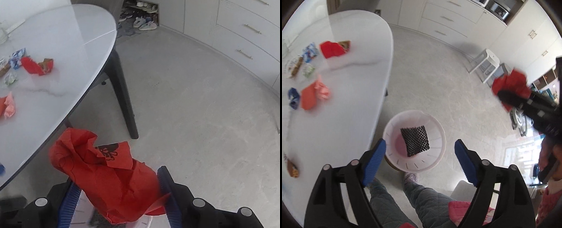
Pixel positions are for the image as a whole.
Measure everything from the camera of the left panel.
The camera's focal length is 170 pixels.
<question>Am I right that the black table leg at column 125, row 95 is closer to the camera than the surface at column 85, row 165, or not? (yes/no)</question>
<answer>No</answer>
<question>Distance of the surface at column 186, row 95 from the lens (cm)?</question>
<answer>The surface at column 186, row 95 sits about 131 cm away.</answer>
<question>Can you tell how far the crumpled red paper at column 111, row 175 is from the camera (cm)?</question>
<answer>Roughly 9 cm.</answer>
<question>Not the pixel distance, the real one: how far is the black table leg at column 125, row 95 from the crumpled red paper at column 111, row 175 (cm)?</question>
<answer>69 cm or so.</answer>
